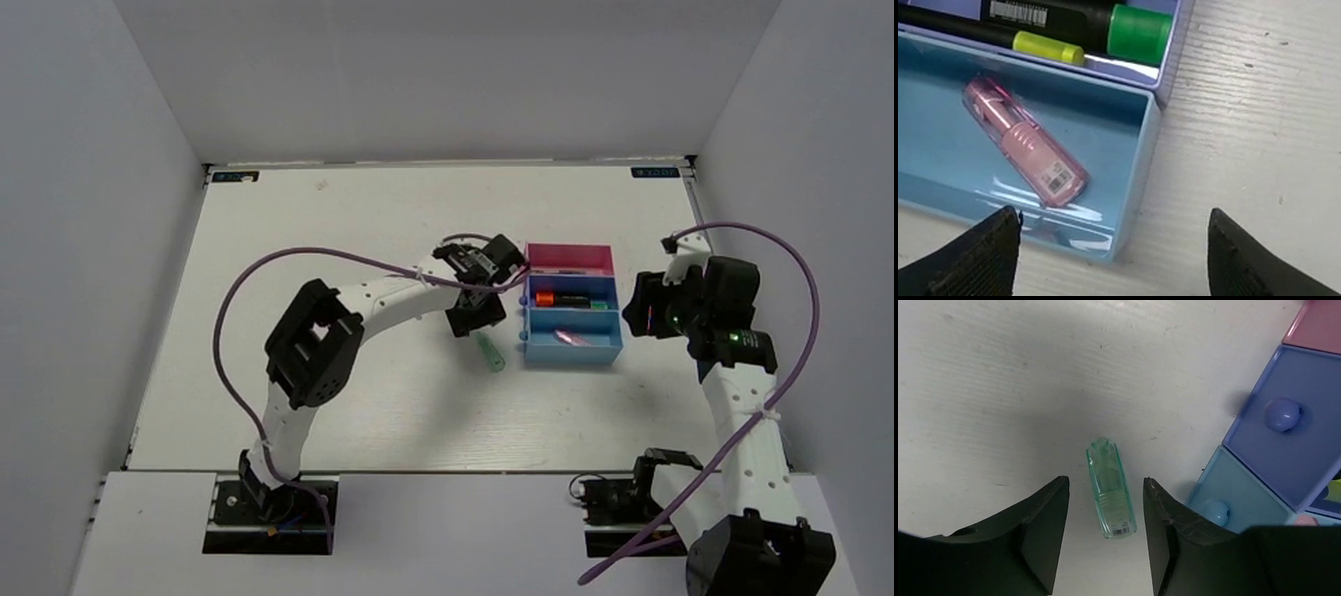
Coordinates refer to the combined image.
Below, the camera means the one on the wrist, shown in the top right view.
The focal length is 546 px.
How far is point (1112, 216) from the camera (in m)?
0.29
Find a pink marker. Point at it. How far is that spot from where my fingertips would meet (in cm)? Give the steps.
Where the fingertips would meet: pixel (1111, 220), depth: about 14.9 cm
Pink marker: pixel (1023, 141), depth: about 28.9 cm
Ahead = object depth - fingertip depth = 28.9 - 14.9 = 14.0 cm
Right of the fingertips: about -5.2 cm
Down from the fingertips: about -2.6 cm
Total distance = sqrt(ahead^2 + right^2 + down^2) = sqrt(14.0^2 + (-5.2)^2 + (-2.6)^2) = 15.2 cm
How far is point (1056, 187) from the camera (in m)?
0.28
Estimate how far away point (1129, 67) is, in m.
0.29
